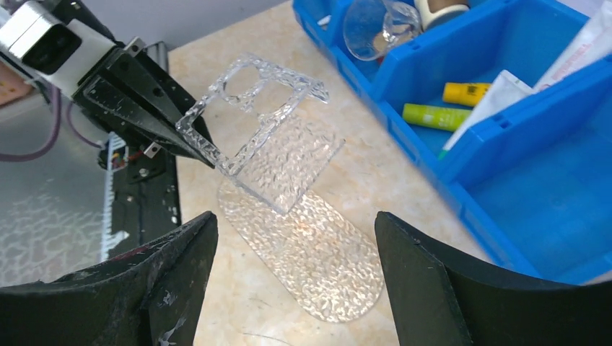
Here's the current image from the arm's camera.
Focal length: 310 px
[request] Tool tip moves 10 centimetres along its heading. Still short of the white toothpaste tube near 589,47 afterwards? (Y/N)
[reply] Y
[request] Work out how far the gripper fingertips are from the blue bin near 519,182. A rough figure will do. Say it as you would aloud.
[reply] thirty-six centimetres
[request] How far is the white toothpaste tube near 589,47 displaced sideways from the gripper fingers? A rough figure will do. Say it as you would aloud.
[reply] thirty-two centimetres right
